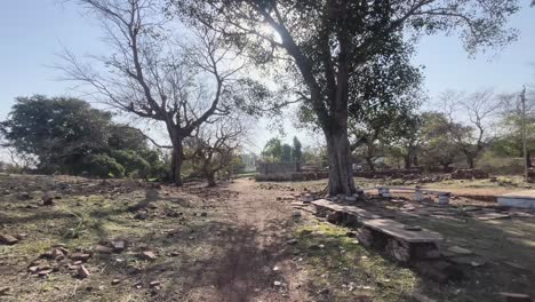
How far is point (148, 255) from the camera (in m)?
4.314
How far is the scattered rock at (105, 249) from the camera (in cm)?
432.8
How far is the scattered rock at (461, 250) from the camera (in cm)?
401.0
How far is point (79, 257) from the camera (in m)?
3.985
